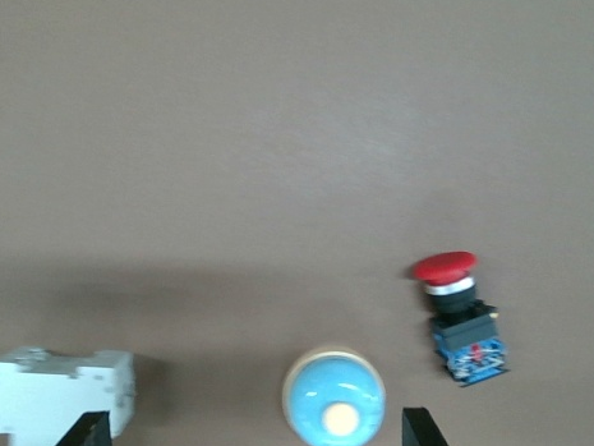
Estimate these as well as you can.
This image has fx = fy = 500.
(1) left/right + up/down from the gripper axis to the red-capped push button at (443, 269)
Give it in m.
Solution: Just 0.10 m right and 0.03 m up.
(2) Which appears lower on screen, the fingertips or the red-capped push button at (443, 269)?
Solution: In the picture, the fingertips appear lower than the red-capped push button at (443, 269).
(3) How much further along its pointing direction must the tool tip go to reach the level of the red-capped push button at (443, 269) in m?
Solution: Roughly 0.13 m ahead of the tips.
